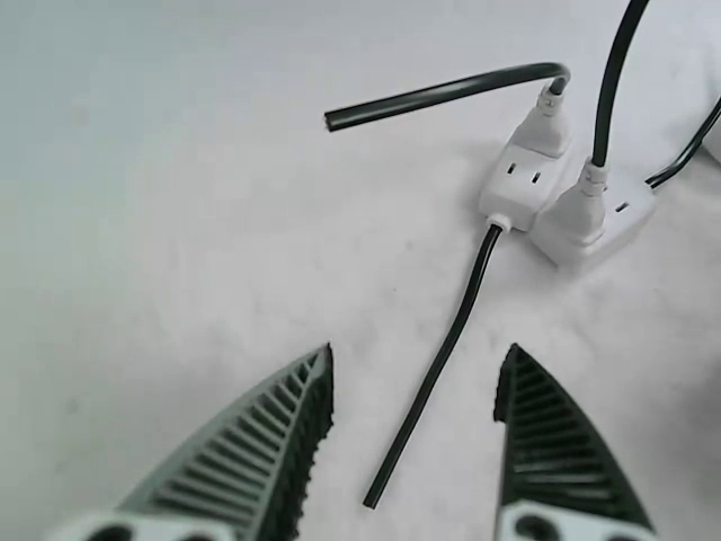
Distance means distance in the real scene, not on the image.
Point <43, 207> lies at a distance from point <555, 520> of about 309mm.
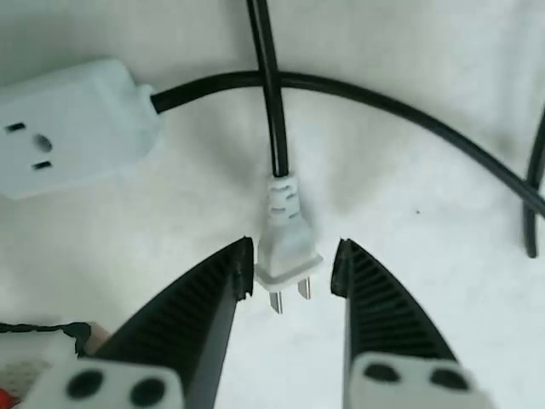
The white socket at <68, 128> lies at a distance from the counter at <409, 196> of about 105mm.
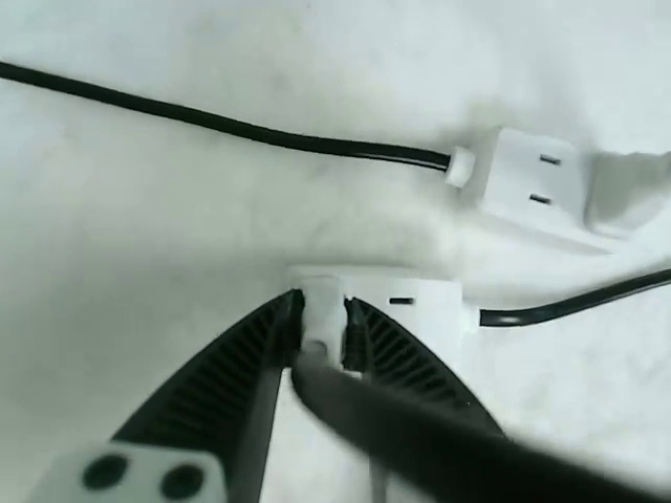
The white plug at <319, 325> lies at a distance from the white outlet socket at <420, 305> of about 34mm.
